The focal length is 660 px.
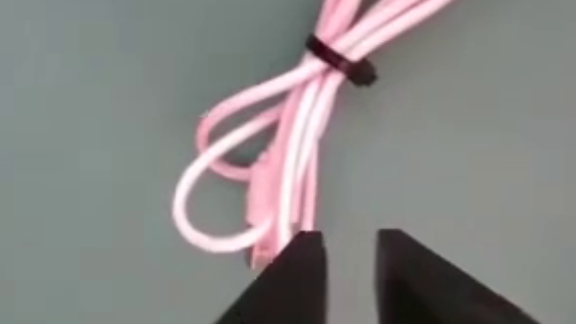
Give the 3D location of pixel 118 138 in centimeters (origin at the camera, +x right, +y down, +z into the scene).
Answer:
(-5.2, -0.7, 20.0)

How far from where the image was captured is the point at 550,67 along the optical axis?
173 mm

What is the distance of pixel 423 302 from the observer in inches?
3.07

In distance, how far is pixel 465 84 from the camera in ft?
0.583

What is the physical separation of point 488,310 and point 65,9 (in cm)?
14.9

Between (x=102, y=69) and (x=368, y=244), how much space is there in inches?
3.78

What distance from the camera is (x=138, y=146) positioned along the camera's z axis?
0.658 ft

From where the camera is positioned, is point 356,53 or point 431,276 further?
point 356,53

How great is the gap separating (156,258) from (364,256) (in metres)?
0.070

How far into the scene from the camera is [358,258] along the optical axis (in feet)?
0.683

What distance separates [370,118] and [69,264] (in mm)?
117

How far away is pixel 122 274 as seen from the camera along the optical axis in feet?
0.741

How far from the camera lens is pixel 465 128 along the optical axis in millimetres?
184

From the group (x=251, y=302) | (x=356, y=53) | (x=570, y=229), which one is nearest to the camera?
(x=251, y=302)

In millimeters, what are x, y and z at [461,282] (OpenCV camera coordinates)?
(22, 15, 83)

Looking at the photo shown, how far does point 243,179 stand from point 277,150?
0.97 inches

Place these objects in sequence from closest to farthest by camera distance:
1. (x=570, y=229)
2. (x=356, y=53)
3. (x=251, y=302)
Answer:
(x=251, y=302), (x=356, y=53), (x=570, y=229)

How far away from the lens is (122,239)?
0.219 m

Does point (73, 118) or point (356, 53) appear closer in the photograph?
point (356, 53)

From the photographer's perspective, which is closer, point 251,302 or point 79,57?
point 251,302

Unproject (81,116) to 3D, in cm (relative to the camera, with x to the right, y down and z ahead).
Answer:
(-6.2, -1.4, 19.8)

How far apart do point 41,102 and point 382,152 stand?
103mm

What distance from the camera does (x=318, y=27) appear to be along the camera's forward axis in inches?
6.53
